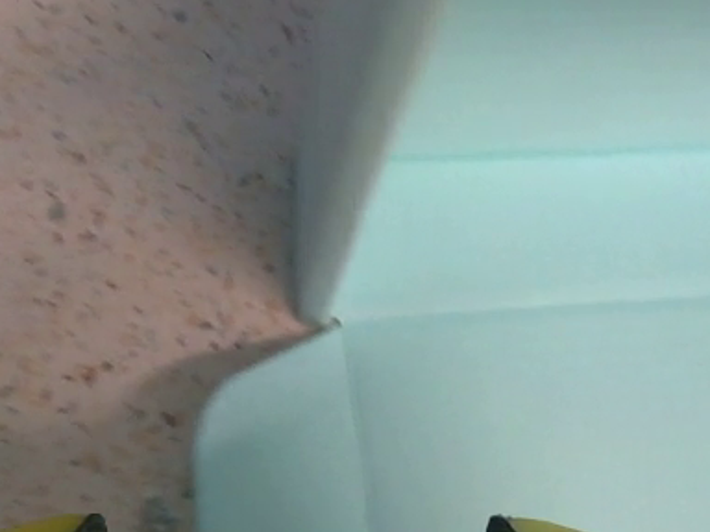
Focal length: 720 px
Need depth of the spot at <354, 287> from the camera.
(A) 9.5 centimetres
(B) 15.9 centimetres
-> B
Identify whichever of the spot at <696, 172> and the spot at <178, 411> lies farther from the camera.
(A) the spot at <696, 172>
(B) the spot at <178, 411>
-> A
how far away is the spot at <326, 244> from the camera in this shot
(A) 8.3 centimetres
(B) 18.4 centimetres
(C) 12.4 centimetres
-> C
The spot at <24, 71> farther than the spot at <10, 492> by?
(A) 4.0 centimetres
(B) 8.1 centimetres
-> A
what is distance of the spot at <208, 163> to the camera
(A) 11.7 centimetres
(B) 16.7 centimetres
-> B
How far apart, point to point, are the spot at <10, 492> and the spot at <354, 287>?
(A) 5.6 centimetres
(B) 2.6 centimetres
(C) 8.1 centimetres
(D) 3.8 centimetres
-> C
